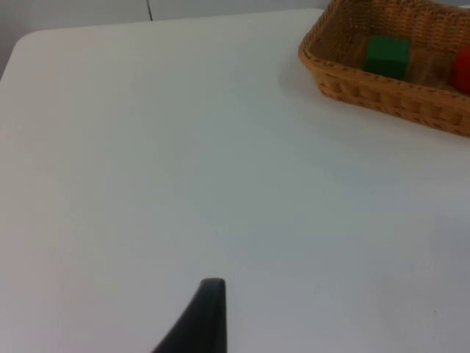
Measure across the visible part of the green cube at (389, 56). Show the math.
True span ≈ 4.8 cm
Endpoints: (367, 53), (407, 60)
Apparent span = √((407 − 367)² + (60 − 53)²) = 41 px
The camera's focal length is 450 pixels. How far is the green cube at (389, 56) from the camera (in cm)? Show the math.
Depth = focal length × true span ÷ apparent span = 450 × 4.8 ÷ 41 = 52.7 cm
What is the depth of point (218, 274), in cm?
43.9
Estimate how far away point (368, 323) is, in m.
0.403
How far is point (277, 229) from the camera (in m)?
0.470
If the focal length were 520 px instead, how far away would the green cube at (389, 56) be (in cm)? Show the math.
Depth = focal length × true span ÷ apparent span = 520 × 4.8 ÷ 41 = 60.9 cm
